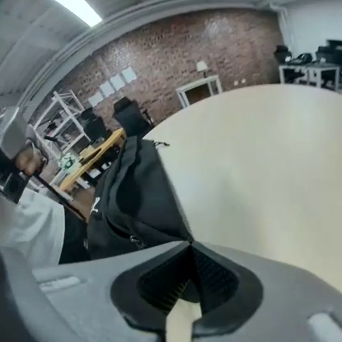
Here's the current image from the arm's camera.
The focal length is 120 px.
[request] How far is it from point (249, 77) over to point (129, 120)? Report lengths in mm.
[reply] 3297
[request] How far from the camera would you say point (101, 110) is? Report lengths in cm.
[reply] 265.0
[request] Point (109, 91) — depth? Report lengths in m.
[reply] 2.454
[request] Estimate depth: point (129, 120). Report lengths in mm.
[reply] 2342
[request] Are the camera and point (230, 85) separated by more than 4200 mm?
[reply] No.
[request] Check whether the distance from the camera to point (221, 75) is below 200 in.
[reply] Yes.
